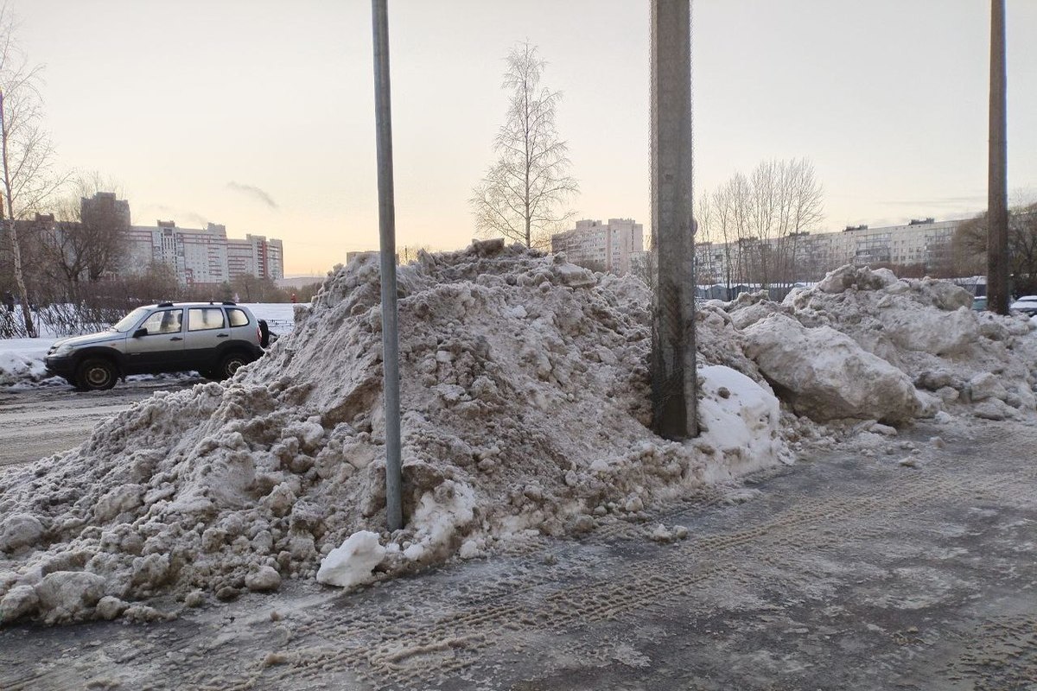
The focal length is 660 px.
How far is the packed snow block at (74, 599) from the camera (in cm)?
365.4
